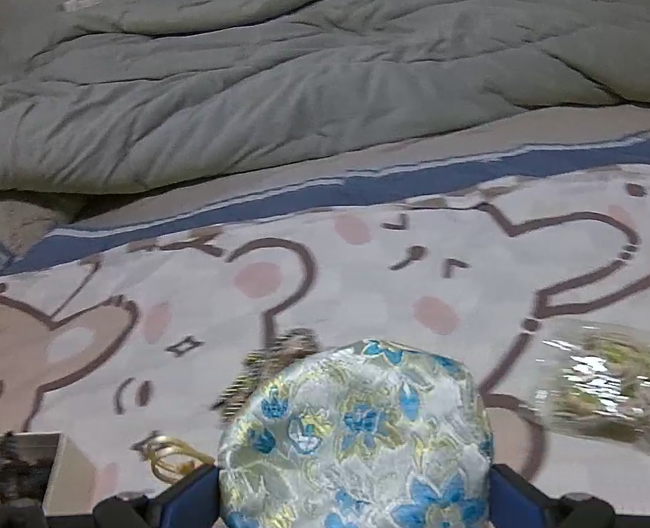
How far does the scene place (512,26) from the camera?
24.69 inches

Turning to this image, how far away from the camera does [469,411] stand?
0.408ft

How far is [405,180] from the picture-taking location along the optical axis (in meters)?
0.556

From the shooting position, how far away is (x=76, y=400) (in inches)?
16.17

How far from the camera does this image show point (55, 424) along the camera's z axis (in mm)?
394

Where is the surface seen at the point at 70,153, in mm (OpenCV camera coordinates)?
(-370, -174, 650)

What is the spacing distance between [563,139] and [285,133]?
0.368 m

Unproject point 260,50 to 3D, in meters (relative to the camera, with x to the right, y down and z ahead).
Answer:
(-0.107, -0.351, 0.755)

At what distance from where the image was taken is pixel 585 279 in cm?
37.6

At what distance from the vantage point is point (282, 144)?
676 millimetres

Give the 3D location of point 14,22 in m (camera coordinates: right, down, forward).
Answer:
(-0.820, -0.681, 1.018)

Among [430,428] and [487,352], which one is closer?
[430,428]

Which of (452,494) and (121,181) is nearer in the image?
(452,494)

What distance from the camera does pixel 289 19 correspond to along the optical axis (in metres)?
0.841

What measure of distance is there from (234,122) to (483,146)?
1.097 ft

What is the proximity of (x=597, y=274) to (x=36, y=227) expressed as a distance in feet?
2.481

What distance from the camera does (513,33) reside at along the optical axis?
2.053ft

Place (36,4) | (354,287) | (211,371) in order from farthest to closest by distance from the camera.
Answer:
(36,4) → (354,287) → (211,371)

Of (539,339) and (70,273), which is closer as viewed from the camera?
(539,339)

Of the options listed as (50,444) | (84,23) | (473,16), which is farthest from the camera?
(84,23)

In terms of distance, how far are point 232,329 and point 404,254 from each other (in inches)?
6.66

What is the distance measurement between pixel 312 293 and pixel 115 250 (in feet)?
0.870

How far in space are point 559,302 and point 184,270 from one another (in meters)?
0.358
